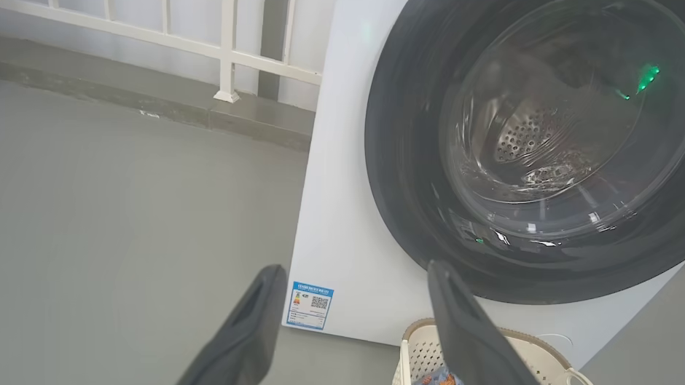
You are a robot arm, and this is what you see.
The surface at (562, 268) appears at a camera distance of 462 mm.
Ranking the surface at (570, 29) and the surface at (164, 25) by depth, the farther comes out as the surface at (164, 25).
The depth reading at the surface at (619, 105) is 420 mm.
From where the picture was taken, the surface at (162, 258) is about 719 mm away.
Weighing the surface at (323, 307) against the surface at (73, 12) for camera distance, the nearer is the surface at (323, 307).
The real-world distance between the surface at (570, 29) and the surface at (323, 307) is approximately 500 mm.
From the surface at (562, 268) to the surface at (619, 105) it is 219 mm.
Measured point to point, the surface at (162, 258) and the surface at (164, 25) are 807 mm apart.
